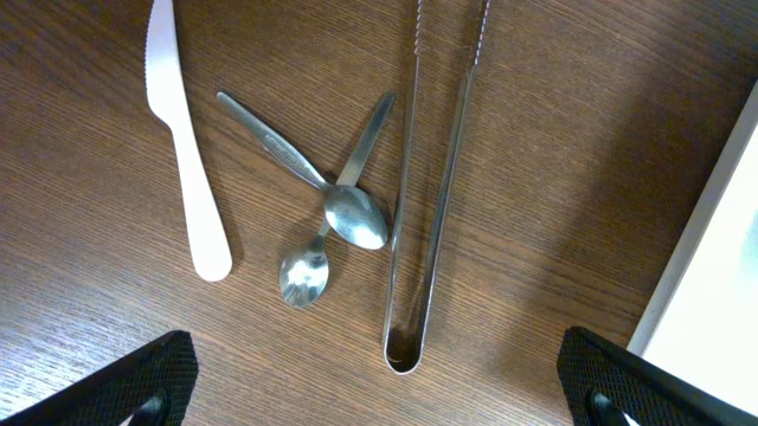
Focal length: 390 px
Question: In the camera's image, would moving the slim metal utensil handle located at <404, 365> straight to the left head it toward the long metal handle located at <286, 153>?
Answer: yes

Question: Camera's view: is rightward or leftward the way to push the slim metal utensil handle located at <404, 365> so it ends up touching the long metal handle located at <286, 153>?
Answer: leftward

